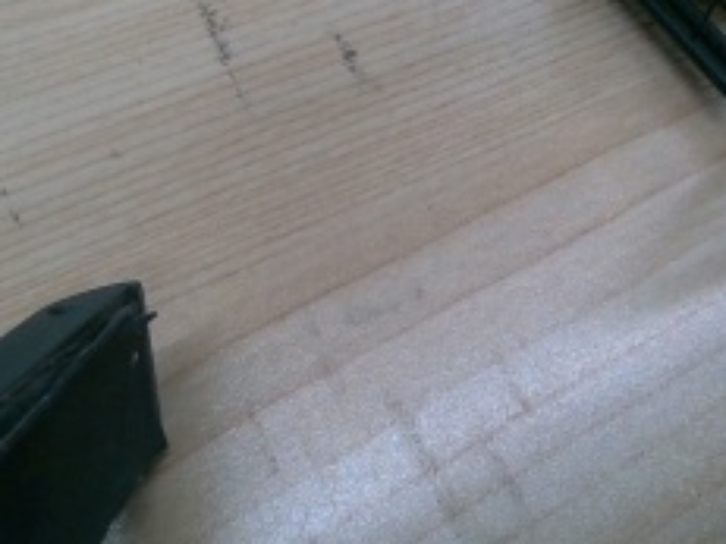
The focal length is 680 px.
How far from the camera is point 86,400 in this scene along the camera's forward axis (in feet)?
0.234

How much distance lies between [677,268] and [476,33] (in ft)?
0.195

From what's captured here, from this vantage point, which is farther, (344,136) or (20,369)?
(344,136)

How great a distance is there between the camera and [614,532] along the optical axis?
8.9 centimetres

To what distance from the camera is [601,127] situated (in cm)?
11.8

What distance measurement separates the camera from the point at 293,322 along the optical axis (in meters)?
0.106

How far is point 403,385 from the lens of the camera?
0.329 feet

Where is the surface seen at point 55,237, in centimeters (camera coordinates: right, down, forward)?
(-5.0, -0.6, 11.6)

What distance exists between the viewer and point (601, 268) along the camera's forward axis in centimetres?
10.6

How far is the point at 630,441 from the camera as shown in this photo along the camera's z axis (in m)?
0.094

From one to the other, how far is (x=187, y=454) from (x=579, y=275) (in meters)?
0.064

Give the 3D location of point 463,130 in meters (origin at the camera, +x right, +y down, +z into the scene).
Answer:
(0.018, -0.025, 0.120)

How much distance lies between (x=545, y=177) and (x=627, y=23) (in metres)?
0.041

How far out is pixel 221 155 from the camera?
0.121 metres

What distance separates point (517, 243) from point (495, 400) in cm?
2.6

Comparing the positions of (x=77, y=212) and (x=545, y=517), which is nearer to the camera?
(x=545, y=517)

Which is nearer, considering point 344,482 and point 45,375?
point 45,375

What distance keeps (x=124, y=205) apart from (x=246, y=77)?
0.033 m

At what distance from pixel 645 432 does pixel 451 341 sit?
3.1 centimetres

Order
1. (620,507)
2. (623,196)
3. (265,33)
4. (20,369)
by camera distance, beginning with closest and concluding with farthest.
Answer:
(20,369)
(620,507)
(623,196)
(265,33)

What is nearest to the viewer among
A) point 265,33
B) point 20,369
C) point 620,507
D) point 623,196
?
point 20,369

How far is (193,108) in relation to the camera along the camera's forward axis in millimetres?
126

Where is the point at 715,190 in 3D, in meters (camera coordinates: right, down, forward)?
(0.059, -0.014, 0.111)
